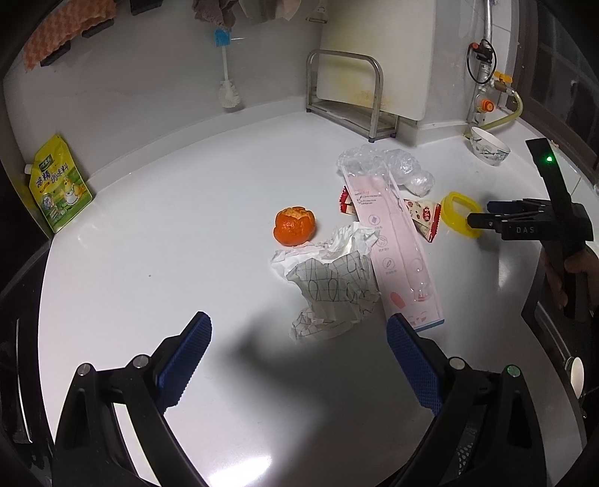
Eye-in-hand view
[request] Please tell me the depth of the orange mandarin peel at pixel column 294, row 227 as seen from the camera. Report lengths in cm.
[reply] 21.3 cm
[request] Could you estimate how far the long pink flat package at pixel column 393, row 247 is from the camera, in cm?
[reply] 20.0 cm
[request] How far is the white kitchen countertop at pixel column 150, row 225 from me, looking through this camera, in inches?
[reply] 10.2 in
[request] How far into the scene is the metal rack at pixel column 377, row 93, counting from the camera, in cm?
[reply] 30.7 cm
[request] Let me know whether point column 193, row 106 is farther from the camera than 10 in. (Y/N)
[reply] Y
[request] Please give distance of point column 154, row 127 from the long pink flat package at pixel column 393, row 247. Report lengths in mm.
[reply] 463 mm
